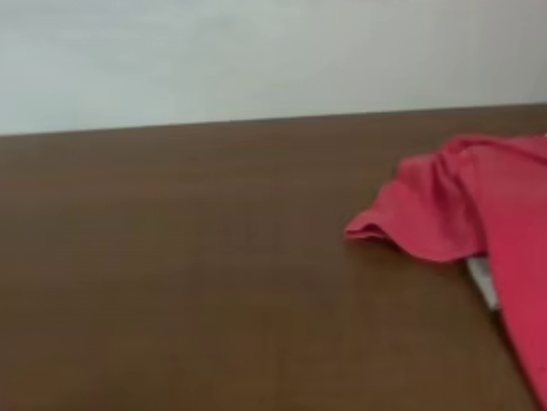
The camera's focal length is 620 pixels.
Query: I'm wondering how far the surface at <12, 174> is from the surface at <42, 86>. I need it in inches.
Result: 4.1 inches
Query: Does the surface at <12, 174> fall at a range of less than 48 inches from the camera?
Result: yes
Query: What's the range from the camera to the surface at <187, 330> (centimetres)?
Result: 36.6 centimetres
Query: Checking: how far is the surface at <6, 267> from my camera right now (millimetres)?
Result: 439 millimetres
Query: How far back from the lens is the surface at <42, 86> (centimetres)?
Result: 61.8 centimetres
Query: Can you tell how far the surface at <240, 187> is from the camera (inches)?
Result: 20.1 inches
